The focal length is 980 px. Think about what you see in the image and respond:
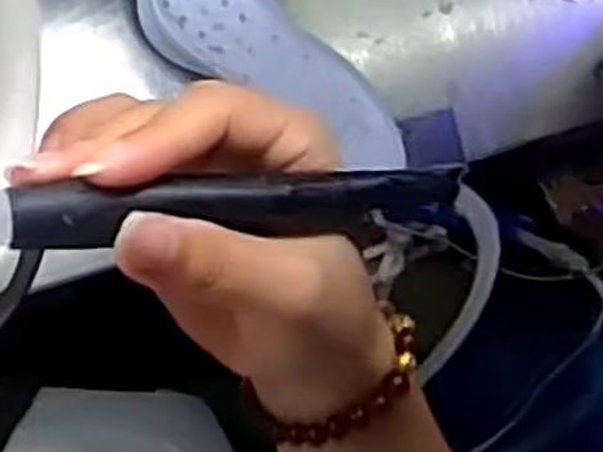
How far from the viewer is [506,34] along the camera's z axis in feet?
2.539

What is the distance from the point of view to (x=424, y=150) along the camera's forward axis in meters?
0.727

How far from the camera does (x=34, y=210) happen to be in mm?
221

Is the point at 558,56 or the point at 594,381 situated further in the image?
the point at 558,56

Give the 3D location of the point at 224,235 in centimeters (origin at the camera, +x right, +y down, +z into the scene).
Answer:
(-1.8, 0.2, 23.7)

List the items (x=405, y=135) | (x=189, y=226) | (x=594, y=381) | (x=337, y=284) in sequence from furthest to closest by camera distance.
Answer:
(x=405, y=135)
(x=594, y=381)
(x=337, y=284)
(x=189, y=226)

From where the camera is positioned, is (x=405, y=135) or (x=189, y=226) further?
(x=405, y=135)

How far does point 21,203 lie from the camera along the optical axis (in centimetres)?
22.0

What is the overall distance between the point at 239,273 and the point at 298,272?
16mm

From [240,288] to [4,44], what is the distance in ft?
0.261

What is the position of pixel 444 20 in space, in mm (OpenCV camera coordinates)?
(100, -147, 758)

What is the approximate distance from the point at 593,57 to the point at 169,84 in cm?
34.4

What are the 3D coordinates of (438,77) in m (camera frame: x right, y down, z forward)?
(0.097, -0.106, 0.752)

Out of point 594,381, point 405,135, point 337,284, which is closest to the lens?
point 337,284

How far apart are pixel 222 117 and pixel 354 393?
101 millimetres

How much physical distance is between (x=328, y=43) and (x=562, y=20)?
0.182 metres

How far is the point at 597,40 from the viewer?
817 millimetres

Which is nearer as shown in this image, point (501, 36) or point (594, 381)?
point (594, 381)

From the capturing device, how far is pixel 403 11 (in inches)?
29.37

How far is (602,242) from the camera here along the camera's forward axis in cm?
92.6

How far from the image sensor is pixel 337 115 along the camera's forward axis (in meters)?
0.709

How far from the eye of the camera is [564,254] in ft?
1.986

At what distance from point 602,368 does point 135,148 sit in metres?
0.424
